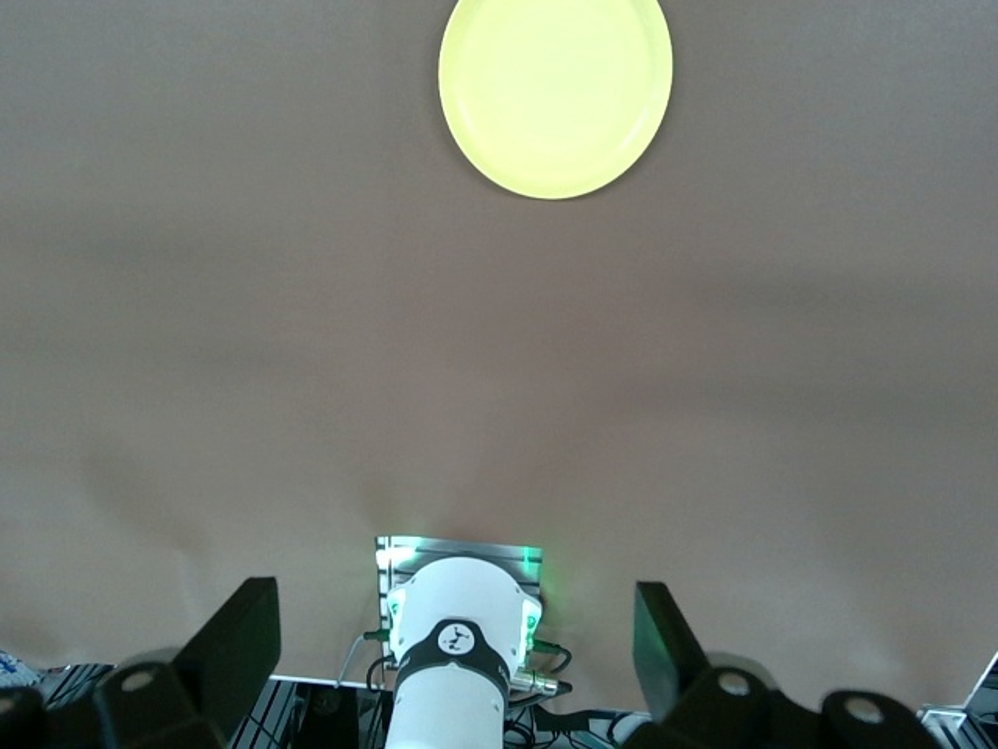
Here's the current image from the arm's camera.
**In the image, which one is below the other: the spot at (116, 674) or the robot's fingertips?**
the spot at (116, 674)

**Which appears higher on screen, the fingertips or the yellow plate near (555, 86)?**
the yellow plate near (555, 86)

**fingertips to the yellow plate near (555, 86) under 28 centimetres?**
no

